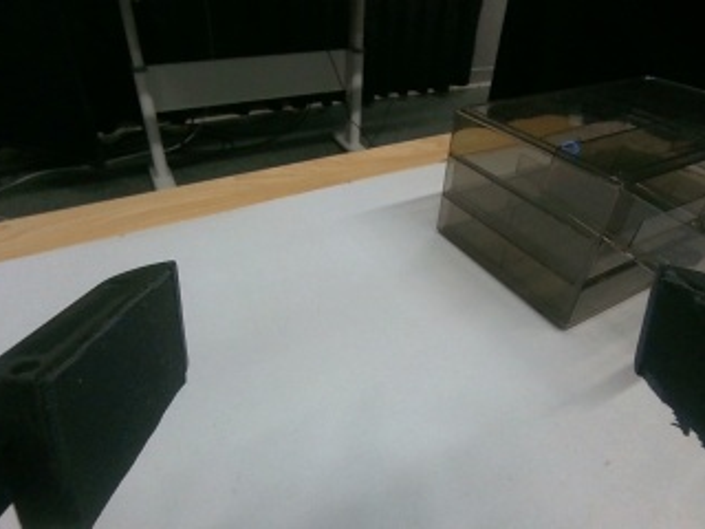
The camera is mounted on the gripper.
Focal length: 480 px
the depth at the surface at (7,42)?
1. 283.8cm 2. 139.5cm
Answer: 2. 139.5cm
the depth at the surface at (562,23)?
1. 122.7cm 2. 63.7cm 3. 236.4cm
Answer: 1. 122.7cm
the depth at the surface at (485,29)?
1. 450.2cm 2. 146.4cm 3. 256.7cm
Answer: 3. 256.7cm
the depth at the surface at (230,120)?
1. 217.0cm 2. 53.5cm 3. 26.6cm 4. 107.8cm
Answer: 1. 217.0cm
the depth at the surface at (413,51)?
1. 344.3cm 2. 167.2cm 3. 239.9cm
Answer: 3. 239.9cm
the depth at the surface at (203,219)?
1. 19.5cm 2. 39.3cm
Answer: 2. 39.3cm
